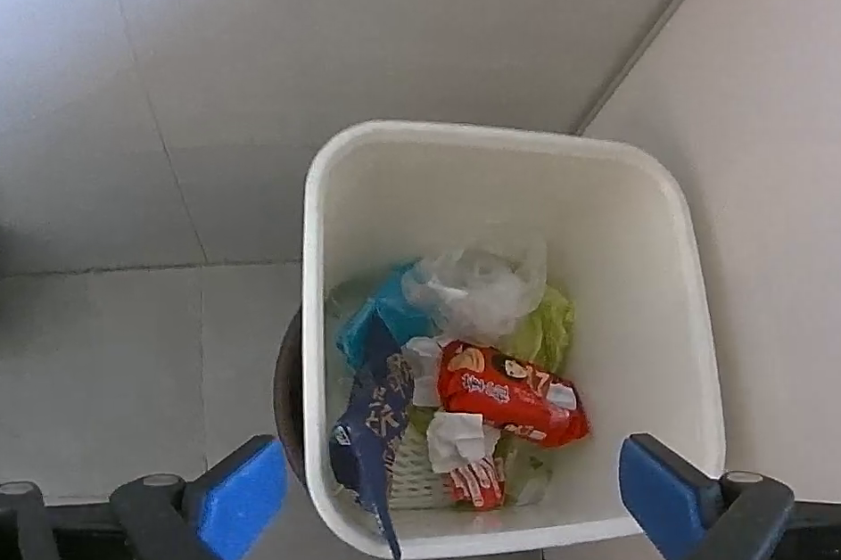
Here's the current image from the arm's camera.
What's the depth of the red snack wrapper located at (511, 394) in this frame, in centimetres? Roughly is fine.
40 centimetres
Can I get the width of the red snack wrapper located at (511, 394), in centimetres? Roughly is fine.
5 centimetres
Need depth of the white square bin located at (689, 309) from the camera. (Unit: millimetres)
354 millimetres
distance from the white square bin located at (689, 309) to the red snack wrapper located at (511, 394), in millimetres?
122 millimetres
